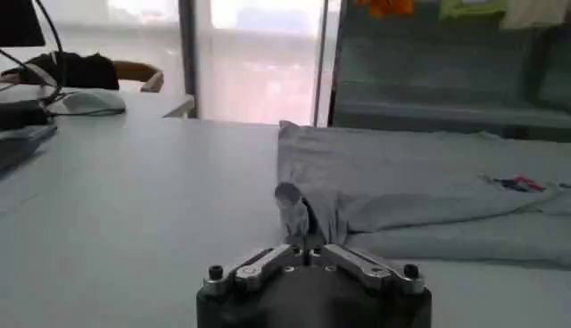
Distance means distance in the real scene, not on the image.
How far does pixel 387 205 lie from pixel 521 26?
100.4cm

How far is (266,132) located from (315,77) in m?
1.12

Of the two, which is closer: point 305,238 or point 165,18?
point 305,238

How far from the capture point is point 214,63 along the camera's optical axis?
158.5cm

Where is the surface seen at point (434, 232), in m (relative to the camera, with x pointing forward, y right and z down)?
(0.256, 0.129, 0.056)

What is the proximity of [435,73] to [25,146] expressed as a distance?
145.2 cm

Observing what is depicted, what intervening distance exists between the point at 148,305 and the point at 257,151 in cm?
25.7

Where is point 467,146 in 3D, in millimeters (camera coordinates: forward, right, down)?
(474, 294, -34)

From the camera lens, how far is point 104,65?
4.607 feet

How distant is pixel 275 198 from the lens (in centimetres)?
28.2

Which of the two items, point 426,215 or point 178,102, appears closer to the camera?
point 426,215

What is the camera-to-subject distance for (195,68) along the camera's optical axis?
1.60 metres

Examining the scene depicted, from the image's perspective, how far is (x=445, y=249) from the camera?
0.23m

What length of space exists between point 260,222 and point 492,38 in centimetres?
149.3

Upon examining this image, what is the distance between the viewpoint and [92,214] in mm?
254

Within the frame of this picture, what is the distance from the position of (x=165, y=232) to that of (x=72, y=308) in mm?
78

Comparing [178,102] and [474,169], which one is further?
[178,102]

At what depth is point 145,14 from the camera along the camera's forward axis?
4.994 ft

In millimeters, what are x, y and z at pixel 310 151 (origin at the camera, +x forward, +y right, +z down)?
(416, 33, -23)

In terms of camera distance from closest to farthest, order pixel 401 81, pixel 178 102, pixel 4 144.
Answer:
pixel 4 144, pixel 178 102, pixel 401 81

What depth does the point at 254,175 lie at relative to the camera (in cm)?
33.9

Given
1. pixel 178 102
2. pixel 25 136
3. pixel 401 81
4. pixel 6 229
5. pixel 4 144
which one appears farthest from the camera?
pixel 401 81

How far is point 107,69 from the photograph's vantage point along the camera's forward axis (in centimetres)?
141.3
